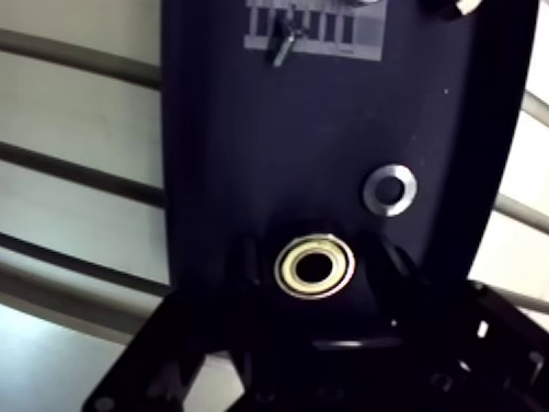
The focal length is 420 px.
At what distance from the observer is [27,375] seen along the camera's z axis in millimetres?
212

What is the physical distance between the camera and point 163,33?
0.11 m

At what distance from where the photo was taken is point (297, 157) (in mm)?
164

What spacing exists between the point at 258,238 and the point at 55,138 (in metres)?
0.10

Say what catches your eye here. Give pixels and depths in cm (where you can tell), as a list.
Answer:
- bearing (315, 267): 17.9 cm
- black tray (217, 132): 15.5 cm
- small dark pin (281, 46): 13.8 cm
- flat silver ring (389, 189)

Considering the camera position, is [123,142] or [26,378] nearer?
[123,142]

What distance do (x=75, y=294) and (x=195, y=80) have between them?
0.13 meters

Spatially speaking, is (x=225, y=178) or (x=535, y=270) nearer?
(x=225, y=178)

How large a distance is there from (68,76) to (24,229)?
8.1 centimetres

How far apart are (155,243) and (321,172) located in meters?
0.08

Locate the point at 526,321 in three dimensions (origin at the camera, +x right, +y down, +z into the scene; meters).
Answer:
(0.080, 0.036, 0.112)

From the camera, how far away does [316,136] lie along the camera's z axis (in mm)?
160

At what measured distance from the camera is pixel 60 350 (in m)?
0.20

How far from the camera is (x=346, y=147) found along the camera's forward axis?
0.535ft

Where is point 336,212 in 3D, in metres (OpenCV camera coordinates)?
(0.026, 0.003, 0.177)

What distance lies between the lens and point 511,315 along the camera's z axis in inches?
4.57

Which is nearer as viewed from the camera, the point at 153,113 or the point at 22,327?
the point at 153,113

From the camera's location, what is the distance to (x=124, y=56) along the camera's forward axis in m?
0.14
